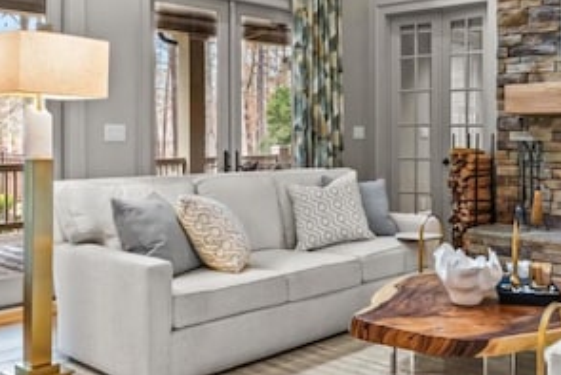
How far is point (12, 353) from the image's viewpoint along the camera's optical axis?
394cm

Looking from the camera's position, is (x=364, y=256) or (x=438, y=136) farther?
(x=438, y=136)

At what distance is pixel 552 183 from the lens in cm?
546

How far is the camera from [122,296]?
329 centimetres

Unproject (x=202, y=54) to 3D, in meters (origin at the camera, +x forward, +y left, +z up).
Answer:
(5.80, 0.61, 1.06)

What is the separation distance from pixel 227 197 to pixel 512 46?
281cm

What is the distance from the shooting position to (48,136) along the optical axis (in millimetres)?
3392

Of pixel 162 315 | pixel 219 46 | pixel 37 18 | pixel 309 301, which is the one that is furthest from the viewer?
pixel 219 46

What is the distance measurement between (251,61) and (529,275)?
142 inches

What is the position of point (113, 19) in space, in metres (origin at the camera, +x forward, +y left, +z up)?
(5.13, 1.15, 1.16)

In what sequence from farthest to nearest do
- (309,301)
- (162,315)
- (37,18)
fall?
(37,18) → (309,301) → (162,315)

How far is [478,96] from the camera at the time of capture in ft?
20.4

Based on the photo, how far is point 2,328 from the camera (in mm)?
4531

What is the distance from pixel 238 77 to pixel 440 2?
1907 millimetres

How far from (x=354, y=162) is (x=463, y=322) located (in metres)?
4.23

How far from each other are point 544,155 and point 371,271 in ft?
6.93

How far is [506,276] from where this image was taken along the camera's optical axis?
10.4ft

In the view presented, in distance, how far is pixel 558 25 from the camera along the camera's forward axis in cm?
534

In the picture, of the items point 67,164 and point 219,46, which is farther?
point 219,46

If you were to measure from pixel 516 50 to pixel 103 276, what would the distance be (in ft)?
12.4

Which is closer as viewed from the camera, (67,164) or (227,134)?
(67,164)

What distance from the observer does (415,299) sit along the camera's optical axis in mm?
3053

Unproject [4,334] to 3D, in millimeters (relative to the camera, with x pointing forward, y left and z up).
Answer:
(4366, 1573, -840)
